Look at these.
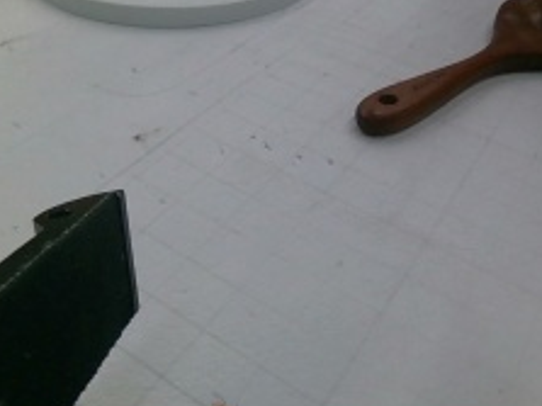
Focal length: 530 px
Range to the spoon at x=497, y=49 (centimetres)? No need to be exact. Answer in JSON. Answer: {"estimate_cm": 29}
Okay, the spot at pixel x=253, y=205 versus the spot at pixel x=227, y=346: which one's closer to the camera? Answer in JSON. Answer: {"estimate": "spot at pixel x=227, y=346"}
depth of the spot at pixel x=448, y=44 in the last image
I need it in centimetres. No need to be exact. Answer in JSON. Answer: {"estimate_cm": 32}
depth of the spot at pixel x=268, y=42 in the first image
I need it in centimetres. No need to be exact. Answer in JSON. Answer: {"estimate_cm": 31}
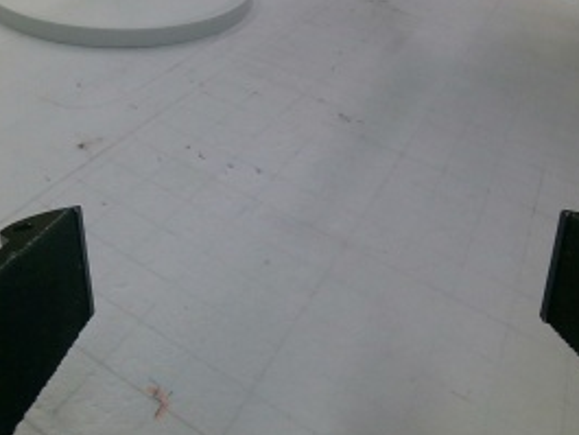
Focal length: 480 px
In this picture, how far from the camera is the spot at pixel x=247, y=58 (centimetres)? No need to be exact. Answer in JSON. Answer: {"estimate_cm": 32}
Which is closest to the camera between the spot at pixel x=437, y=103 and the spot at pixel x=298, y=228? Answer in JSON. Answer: {"estimate": "spot at pixel x=298, y=228"}
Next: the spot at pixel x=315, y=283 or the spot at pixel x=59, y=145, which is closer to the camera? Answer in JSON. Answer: {"estimate": "spot at pixel x=315, y=283"}
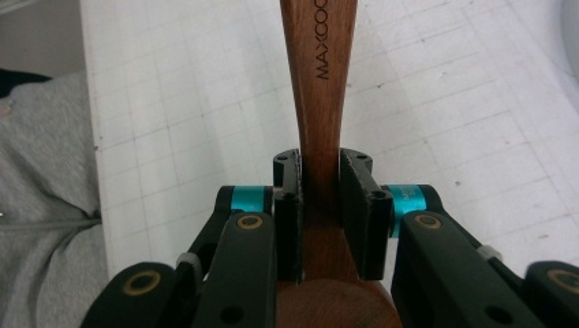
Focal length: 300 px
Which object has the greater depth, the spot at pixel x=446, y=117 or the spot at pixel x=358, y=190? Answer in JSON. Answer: {"estimate": "spot at pixel x=446, y=117"}
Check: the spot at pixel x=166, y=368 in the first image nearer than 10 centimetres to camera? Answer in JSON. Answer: {"estimate": false}
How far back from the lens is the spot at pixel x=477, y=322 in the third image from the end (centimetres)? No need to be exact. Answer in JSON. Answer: {"estimate_cm": 18}
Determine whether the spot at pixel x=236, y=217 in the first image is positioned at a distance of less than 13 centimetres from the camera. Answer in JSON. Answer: {"estimate": false}
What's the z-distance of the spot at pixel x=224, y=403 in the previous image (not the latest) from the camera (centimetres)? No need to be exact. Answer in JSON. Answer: {"estimate_cm": 15}
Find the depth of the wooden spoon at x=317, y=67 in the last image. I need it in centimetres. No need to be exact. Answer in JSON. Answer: {"estimate_cm": 8}
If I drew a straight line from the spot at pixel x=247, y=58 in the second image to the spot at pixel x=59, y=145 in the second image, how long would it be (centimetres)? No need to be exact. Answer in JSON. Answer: {"estimate_cm": 14}
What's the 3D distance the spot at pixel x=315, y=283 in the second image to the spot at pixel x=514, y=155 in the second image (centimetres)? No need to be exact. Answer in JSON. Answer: {"estimate_cm": 16}
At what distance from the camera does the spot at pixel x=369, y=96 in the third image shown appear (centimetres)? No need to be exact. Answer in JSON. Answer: {"estimate_cm": 17}
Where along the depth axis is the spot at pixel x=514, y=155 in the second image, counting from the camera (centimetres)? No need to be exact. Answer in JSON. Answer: {"estimate_cm": 28}
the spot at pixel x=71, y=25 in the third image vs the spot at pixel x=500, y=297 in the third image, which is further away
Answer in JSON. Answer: {"estimate": "spot at pixel x=71, y=25 in the third image"}
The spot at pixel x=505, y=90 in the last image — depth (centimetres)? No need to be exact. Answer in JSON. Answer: {"estimate_cm": 16}
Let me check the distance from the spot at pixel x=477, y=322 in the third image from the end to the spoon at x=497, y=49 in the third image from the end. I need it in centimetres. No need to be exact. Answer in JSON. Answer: {"estimate_cm": 18}
